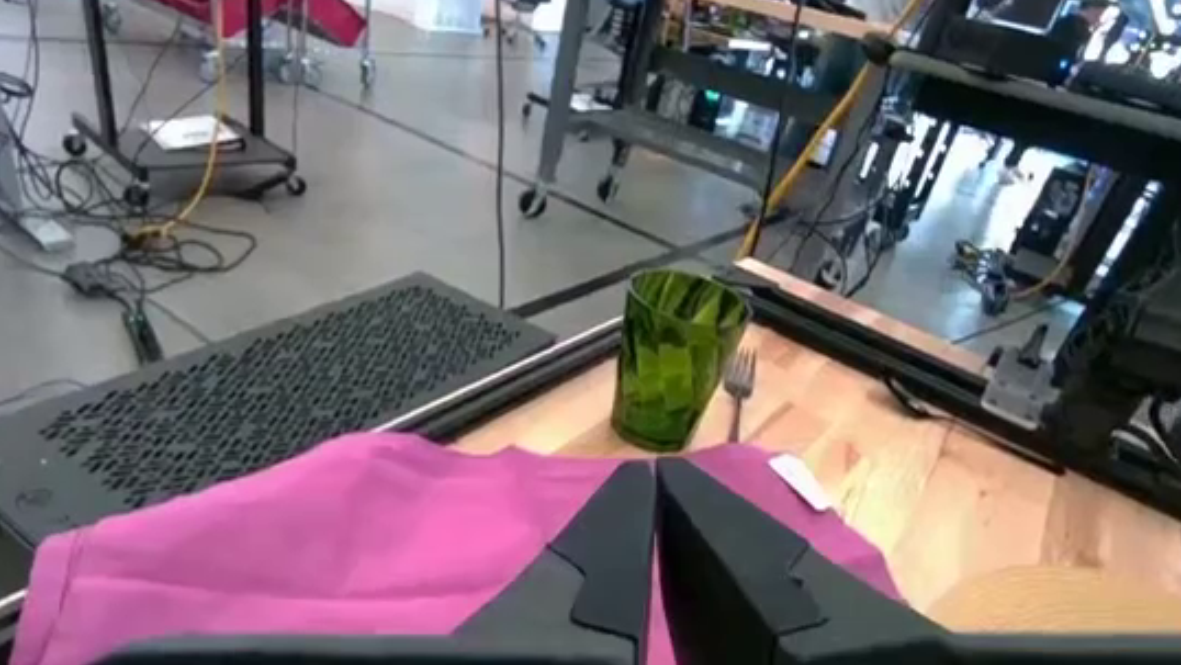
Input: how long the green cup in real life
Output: 13.5 centimetres
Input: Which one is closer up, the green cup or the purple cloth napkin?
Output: the purple cloth napkin
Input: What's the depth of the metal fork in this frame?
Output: 63.9 centimetres
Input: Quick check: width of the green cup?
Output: 7.7 centimetres
